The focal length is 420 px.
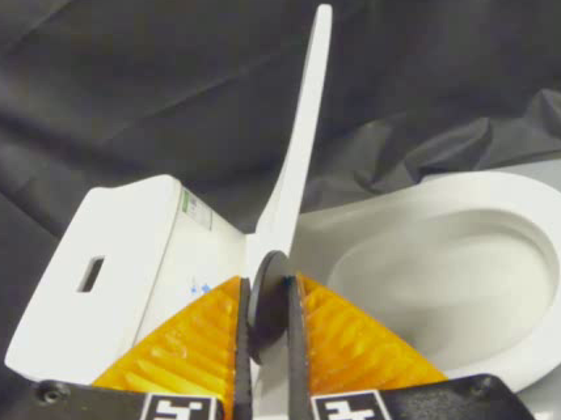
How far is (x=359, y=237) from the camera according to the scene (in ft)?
1.924

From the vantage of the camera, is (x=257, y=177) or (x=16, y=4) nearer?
(x=16, y=4)

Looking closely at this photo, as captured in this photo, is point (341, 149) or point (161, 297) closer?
point (161, 297)

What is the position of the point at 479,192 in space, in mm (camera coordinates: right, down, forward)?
(250, -13, 495)

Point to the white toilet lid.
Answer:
(308,114)

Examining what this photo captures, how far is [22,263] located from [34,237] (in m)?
0.121

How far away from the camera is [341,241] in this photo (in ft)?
1.955

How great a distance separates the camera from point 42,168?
1.255 m

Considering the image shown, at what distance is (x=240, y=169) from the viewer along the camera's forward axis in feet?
4.108

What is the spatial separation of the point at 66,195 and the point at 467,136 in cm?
130.3

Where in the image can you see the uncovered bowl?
(455,292)

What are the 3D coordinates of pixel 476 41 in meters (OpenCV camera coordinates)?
(0.478, -0.435, 0.854)

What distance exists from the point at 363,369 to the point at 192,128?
3.594 feet

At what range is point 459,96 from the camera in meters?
0.996

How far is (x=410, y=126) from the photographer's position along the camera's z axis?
3.565ft

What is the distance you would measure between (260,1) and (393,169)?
68.1cm

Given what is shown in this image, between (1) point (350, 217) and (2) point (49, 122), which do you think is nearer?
(1) point (350, 217)

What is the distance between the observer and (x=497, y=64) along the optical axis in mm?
899

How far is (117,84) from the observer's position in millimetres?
983

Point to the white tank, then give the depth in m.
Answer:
(116, 271), 0.490 m
